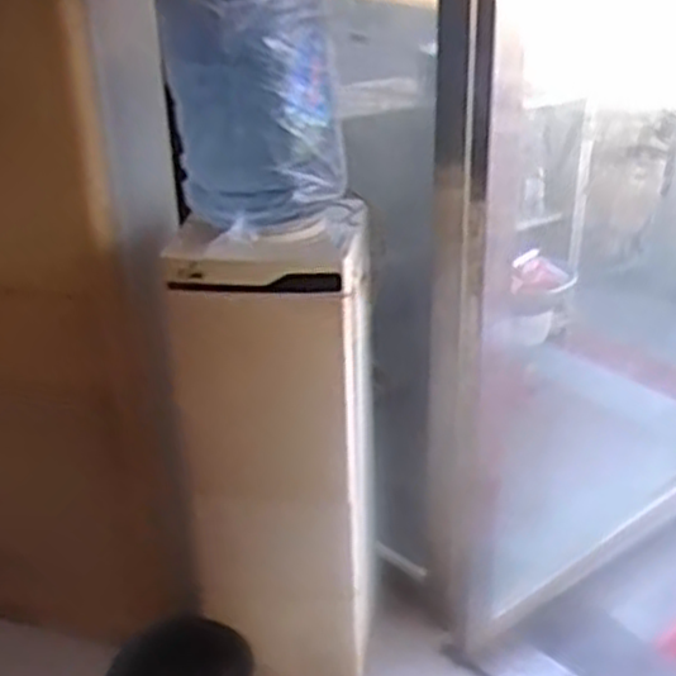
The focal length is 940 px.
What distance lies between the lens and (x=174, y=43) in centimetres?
159.0

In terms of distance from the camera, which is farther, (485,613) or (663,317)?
(663,317)

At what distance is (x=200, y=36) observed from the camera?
1506 mm

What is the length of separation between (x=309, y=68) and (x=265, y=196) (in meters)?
0.22

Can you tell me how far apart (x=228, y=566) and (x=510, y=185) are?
897mm

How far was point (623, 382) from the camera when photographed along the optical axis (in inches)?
100.63

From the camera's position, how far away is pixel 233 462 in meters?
1.74

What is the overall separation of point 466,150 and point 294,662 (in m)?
1.02

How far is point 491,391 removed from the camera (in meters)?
1.77

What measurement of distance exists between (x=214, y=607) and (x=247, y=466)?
322 mm

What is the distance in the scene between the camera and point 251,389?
1.68m

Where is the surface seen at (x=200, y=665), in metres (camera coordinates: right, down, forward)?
(-0.238, 0.569, 1.634)

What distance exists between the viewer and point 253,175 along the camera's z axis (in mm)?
1563

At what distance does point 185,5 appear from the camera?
1.51 metres

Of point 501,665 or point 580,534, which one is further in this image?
point 580,534

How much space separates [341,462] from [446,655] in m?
0.62

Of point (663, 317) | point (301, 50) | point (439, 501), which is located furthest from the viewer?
point (663, 317)

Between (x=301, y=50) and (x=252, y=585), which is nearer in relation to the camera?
(x=301, y=50)

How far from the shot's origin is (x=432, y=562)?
2009 mm

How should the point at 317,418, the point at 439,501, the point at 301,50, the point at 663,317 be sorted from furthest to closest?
the point at 663,317
the point at 439,501
the point at 317,418
the point at 301,50

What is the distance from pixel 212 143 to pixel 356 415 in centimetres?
53.5

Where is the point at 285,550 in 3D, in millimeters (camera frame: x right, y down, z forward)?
(-98, 396, 1750)

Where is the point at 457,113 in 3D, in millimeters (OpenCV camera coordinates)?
(208, -390, 1622)
